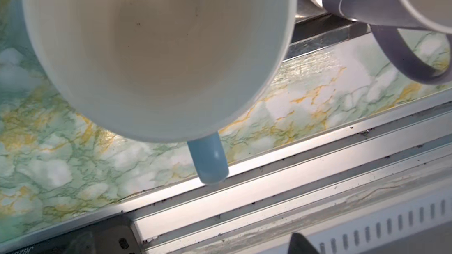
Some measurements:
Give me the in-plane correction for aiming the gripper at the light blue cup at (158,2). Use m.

Left 0.018 m and up 0.055 m.

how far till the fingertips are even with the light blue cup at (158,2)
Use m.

0.123 m.

